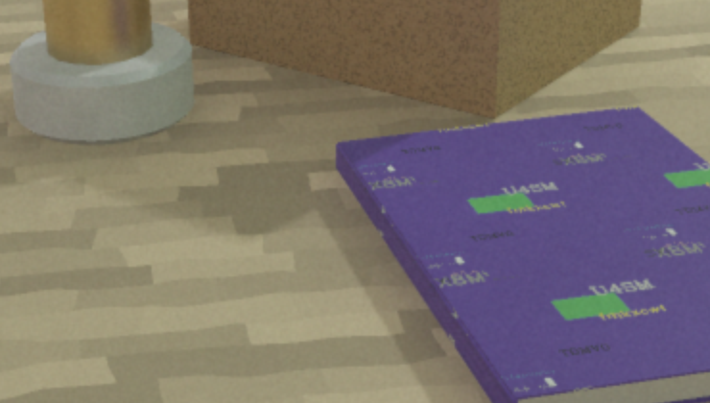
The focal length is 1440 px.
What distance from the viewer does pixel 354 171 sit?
0.621 meters

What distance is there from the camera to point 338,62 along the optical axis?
0.741 m

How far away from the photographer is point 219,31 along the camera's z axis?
781 mm

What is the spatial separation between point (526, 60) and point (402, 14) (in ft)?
0.210

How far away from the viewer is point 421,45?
2.321 feet

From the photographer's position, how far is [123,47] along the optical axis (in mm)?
674

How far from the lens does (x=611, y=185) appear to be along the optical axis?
1.986ft

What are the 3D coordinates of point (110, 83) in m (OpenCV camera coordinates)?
(-0.113, -0.055, 0.659)

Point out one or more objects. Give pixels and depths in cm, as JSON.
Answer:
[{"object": "book", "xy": [611, 269], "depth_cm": 54.2}]

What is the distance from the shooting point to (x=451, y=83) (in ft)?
2.315

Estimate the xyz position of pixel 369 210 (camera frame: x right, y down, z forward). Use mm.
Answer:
(6, 4, 605)

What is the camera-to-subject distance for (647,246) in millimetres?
558
